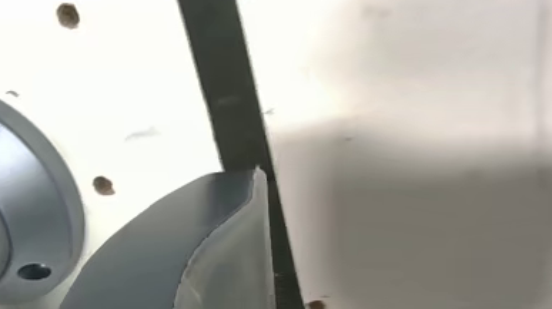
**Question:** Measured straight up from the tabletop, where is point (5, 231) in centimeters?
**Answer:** It's 2.3 cm up.

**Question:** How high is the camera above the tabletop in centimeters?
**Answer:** It's 18.7 cm up.

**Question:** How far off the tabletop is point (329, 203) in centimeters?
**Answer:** Its height is 0.0 cm.

